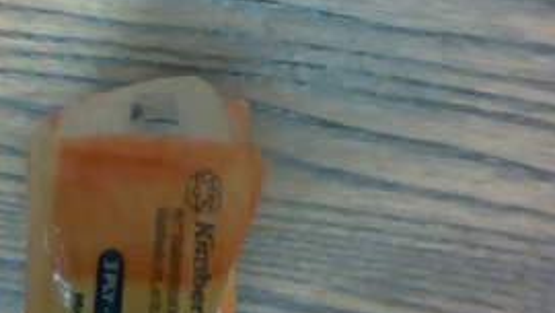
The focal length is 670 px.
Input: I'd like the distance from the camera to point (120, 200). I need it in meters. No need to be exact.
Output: 0.07 m
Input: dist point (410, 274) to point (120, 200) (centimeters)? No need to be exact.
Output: 10 cm
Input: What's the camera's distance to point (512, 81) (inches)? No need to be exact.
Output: 6 in
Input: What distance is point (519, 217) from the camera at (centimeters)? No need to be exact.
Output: 15 cm
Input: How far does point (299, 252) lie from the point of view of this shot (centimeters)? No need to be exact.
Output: 15 cm
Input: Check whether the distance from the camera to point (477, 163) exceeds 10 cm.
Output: Yes
